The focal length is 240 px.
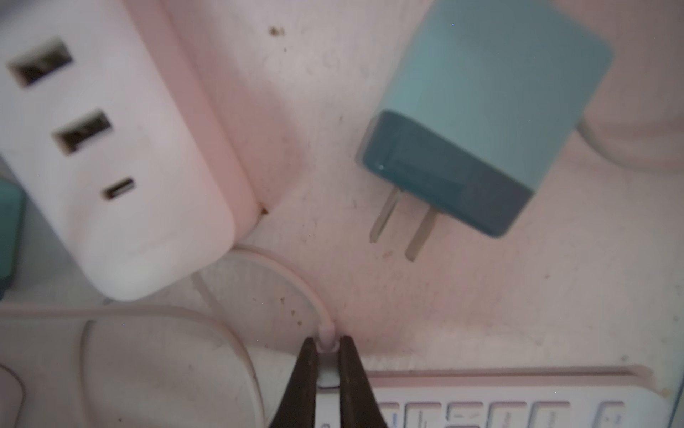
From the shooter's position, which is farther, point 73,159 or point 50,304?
point 50,304

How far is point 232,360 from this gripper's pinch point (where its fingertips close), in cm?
4.3

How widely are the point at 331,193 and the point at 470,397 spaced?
0.323 feet

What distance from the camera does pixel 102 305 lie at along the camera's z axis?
0.313ft

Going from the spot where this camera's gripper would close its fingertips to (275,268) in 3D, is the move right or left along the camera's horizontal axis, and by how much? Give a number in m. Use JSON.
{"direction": "left", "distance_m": 0.021}

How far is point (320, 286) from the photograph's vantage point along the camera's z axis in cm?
9.2

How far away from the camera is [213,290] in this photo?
3.66 inches

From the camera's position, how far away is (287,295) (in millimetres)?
93

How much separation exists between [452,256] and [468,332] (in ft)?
0.105

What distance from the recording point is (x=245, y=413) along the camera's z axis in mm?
106

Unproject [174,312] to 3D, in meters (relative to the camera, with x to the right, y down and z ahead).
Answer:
(-0.062, 0.037, 0.095)

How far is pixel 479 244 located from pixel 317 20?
0.087 metres

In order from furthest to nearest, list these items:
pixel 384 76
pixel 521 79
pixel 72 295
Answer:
1. pixel 72 295
2. pixel 384 76
3. pixel 521 79

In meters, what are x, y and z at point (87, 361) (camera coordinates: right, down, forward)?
(-0.104, 0.059, 0.102)

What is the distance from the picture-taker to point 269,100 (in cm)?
7.6

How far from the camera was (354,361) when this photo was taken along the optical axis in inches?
3.11

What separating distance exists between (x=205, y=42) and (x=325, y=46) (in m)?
0.036

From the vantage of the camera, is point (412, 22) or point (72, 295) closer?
point (412, 22)

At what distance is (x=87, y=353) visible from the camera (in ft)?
0.331

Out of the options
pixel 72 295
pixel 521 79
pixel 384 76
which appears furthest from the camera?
pixel 72 295

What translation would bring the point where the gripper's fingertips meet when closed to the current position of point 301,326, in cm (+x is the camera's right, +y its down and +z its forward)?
(-1.2, -0.9, 0.1)

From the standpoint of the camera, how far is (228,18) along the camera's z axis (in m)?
0.070

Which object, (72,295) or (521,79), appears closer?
(521,79)

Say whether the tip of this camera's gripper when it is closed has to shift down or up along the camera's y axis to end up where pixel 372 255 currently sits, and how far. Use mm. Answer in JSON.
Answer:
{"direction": "up", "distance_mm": 36}

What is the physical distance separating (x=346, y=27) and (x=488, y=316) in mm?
108

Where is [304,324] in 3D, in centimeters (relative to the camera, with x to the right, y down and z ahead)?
(-1.0, 4.1, 9.6)

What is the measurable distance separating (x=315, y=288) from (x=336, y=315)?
0.044ft
